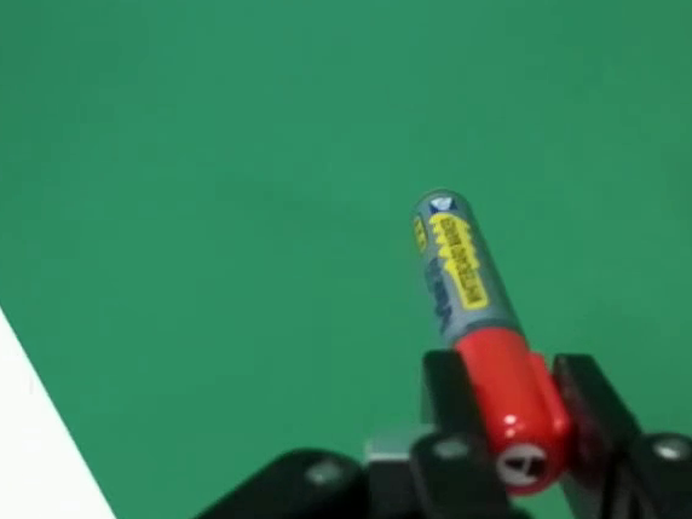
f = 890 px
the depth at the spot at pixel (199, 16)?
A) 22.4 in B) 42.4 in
A
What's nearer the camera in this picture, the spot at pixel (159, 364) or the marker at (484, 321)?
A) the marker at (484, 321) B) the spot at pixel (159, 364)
A
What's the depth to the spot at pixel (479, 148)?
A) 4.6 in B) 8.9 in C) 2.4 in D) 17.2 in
D
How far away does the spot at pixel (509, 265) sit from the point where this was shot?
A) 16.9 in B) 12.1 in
A
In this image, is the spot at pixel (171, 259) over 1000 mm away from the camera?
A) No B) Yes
A
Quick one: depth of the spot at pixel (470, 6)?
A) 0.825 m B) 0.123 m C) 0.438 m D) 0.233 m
C
